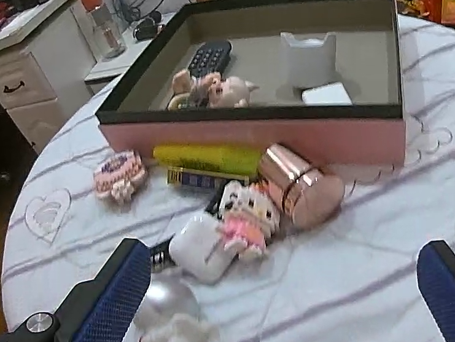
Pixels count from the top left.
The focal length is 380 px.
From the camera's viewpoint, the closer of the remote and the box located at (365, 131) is the box.
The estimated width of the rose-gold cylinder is 0.038 meters.
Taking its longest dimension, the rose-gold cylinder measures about 0.064 meters.
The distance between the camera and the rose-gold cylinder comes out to 0.250 meters.
